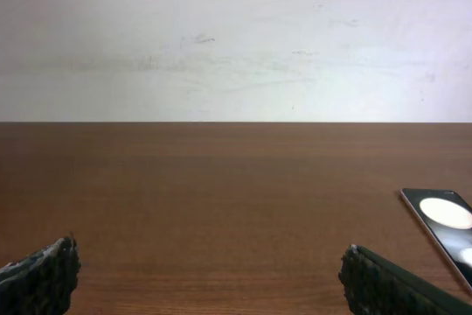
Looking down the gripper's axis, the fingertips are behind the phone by 18.0 centimetres.
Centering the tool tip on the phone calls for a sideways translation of 28.3 centimetres to the right.
